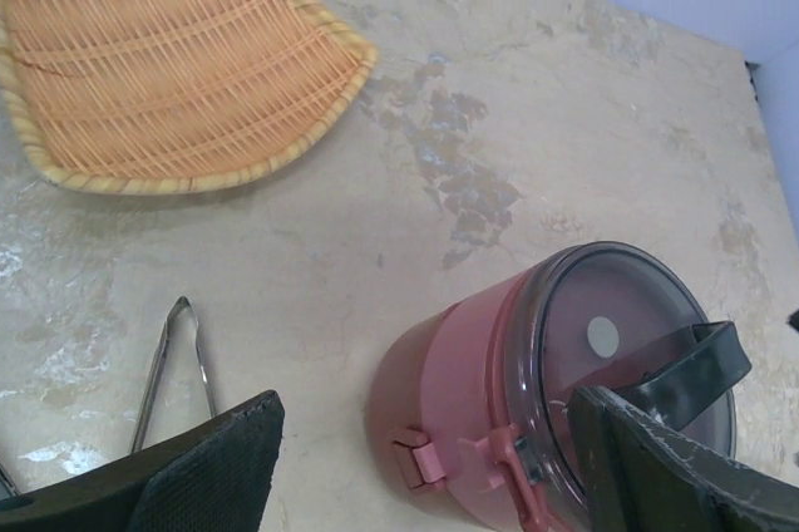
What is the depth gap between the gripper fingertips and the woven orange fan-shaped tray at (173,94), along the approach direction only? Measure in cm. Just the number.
25.1
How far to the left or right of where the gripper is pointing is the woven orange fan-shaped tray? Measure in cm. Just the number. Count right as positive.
-18.0
